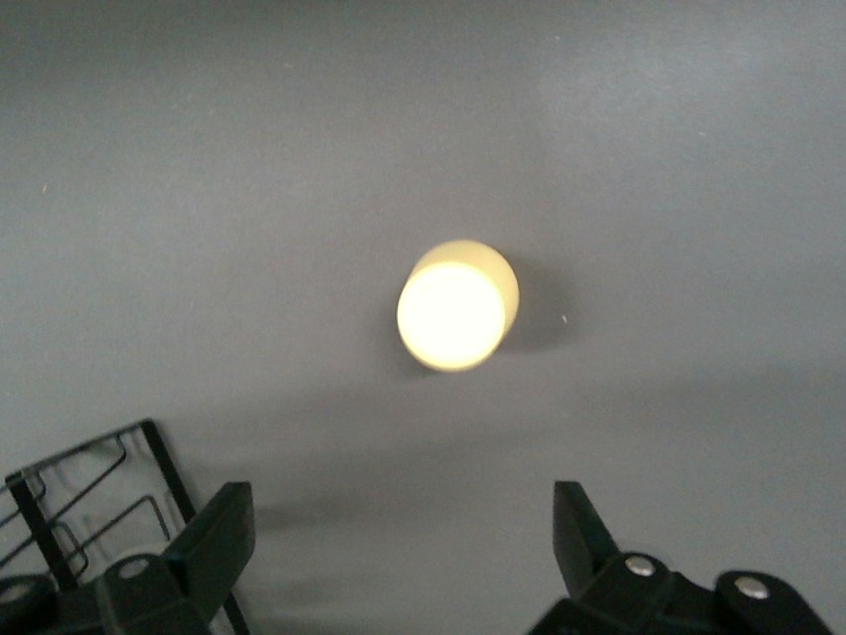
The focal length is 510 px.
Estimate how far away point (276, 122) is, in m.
0.345
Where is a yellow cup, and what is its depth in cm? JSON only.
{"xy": [452, 311], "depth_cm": 26.9}
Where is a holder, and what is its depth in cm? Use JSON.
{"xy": [79, 490], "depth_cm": 41.1}
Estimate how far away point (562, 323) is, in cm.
34.7
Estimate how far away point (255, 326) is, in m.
0.371
